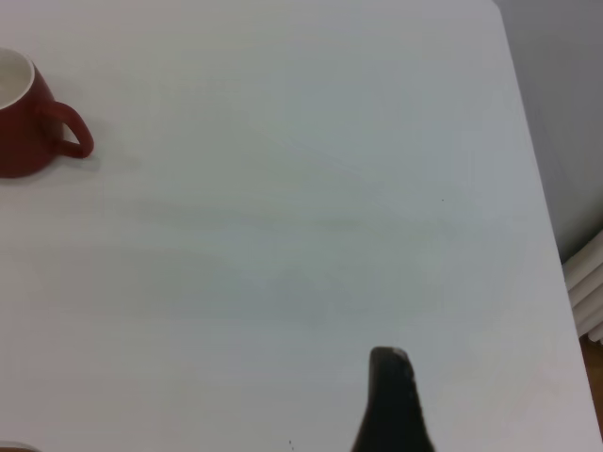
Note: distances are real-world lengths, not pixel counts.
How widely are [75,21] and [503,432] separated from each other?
0.599 meters

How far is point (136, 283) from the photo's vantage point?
1.634 feet

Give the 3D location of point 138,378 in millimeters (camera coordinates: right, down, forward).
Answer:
(-125, 117, 459)

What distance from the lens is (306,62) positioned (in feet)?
2.123

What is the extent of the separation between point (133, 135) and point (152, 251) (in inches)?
5.30

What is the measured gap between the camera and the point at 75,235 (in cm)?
51.5

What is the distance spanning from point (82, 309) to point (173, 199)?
0.425ft

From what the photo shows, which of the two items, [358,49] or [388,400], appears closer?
[388,400]

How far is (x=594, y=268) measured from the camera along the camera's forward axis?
1.065 metres

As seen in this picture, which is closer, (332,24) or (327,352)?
(327,352)

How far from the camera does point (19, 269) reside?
1.624 feet

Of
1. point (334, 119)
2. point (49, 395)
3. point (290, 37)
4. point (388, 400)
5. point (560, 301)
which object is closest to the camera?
point (388, 400)

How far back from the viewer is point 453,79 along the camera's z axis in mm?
654

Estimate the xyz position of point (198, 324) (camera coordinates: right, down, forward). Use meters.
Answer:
(-0.083, 0.079, 0.485)

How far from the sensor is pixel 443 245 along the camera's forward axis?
0.545m

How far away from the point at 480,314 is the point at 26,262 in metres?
0.400

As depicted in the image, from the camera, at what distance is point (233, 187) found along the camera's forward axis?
55.5 cm

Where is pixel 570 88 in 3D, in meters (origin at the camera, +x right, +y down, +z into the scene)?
(0.388, -0.203, 0.819)

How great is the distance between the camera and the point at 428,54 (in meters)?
0.670

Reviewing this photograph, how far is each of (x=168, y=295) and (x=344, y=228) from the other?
174mm

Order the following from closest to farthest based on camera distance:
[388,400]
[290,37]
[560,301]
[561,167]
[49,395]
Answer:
[388,400], [49,395], [560,301], [290,37], [561,167]

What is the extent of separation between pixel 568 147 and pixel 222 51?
590mm

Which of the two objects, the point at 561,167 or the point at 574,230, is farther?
the point at 574,230
